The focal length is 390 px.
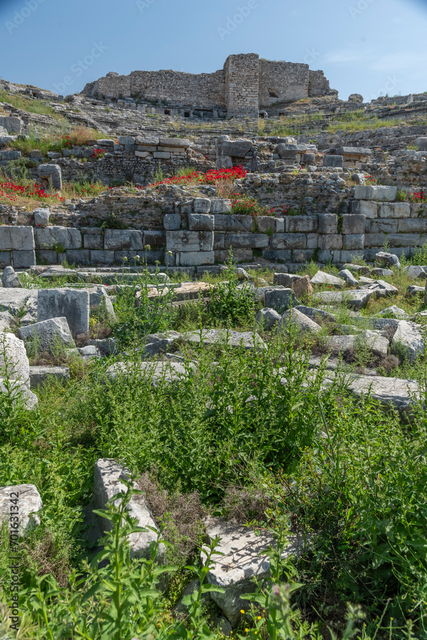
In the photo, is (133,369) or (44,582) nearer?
(44,582)

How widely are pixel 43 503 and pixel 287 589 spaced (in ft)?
6.30

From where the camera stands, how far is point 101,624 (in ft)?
5.41

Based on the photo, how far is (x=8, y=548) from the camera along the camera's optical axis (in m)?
2.14

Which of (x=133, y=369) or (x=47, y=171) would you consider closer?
(x=133, y=369)

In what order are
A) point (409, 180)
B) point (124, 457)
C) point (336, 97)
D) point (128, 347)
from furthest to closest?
1. point (336, 97)
2. point (409, 180)
3. point (128, 347)
4. point (124, 457)

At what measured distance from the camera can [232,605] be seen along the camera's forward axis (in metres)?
2.08

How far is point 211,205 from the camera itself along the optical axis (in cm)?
1016

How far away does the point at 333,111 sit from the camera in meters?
28.3

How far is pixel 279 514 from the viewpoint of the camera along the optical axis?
227 centimetres

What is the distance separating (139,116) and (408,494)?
83.0 ft

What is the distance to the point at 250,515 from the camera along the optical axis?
2541 mm

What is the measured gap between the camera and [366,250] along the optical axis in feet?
36.7

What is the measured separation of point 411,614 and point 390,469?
655 mm

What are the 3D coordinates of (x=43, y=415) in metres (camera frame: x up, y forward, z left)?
(-0.86, 3.50, 1.53)

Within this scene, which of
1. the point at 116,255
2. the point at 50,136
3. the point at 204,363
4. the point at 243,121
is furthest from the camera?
the point at 243,121

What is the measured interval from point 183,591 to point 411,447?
1.57 metres

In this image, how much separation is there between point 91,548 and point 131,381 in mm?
1421

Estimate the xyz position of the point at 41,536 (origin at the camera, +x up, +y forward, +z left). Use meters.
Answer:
(-1.26, 2.27, 1.00)

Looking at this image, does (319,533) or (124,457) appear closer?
(319,533)

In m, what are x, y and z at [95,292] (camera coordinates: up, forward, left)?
(0.45, 6.50, 1.97)

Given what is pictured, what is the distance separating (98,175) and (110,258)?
5.91 metres

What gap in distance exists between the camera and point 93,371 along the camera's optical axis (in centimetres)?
427
